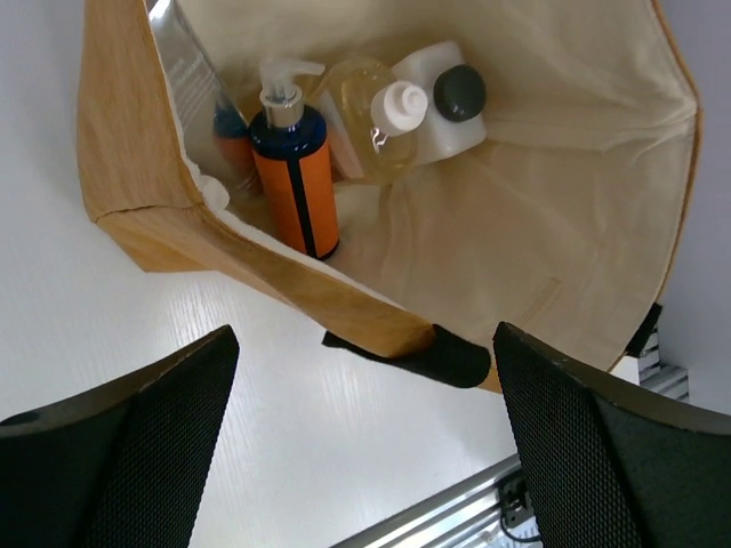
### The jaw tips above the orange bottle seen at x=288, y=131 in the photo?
no

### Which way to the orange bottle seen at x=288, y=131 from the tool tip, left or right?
left

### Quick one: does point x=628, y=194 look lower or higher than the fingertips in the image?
higher

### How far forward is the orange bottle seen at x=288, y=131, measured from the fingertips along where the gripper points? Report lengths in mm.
191

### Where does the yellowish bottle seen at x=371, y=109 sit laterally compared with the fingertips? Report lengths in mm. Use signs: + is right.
+9

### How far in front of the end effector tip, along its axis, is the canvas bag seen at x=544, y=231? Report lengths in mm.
139

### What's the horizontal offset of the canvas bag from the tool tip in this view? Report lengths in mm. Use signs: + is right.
+128

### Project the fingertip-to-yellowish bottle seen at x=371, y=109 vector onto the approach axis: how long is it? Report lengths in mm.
187

